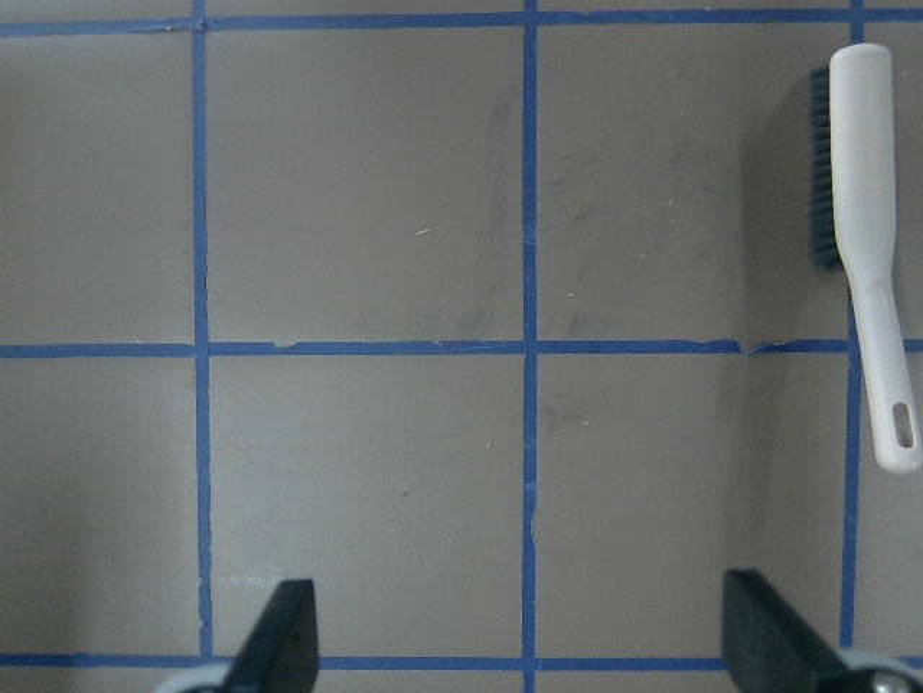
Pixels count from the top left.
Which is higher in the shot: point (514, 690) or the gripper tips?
the gripper tips
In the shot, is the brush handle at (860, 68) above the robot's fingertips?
yes
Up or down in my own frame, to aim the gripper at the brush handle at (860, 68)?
up
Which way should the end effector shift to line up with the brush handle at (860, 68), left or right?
right
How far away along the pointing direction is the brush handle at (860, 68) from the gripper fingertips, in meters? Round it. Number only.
0.30
